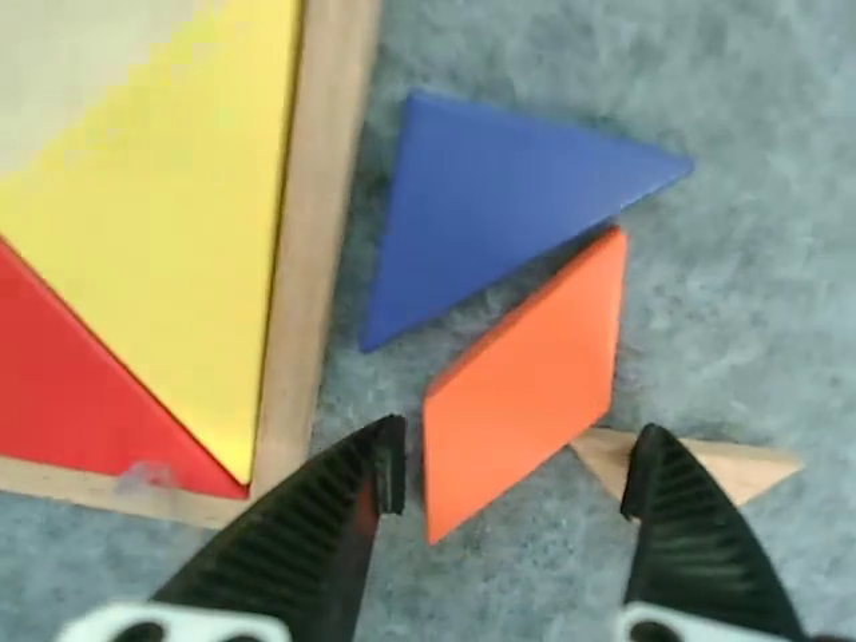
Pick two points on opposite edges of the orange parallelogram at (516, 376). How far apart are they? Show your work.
Real size: about 2.6 cm
Edge pixels: (483, 337), (571, 440)
Apparent size = sqrt((571 - 483)^2 + (440 - 337)^2) = 135 px
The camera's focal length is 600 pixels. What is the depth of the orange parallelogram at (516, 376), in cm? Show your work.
Distance = focal length * real size / apparent size = 600 * 2.6 / 135 = 11.6 cm
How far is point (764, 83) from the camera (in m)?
0.099
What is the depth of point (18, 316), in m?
0.108
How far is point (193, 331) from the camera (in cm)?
10.9
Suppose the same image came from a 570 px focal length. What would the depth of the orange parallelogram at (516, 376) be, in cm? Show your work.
Distance = focal length * real size / apparent size = 570 * 2.6 / 135 = 11.0 cm
